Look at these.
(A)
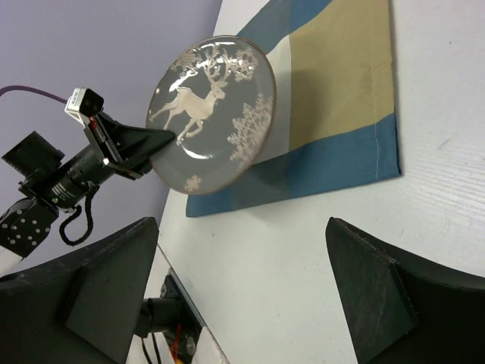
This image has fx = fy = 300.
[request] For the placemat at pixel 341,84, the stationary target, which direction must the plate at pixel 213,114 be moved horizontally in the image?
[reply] right
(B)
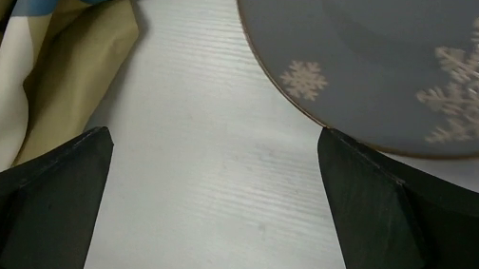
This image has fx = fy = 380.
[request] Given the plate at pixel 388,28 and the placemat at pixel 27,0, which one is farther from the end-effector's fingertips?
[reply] placemat
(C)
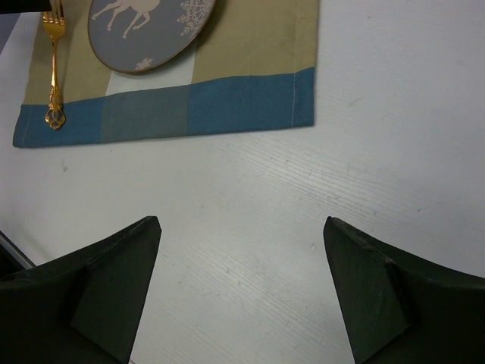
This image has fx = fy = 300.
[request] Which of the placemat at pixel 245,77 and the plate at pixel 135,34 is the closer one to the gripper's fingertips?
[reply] placemat
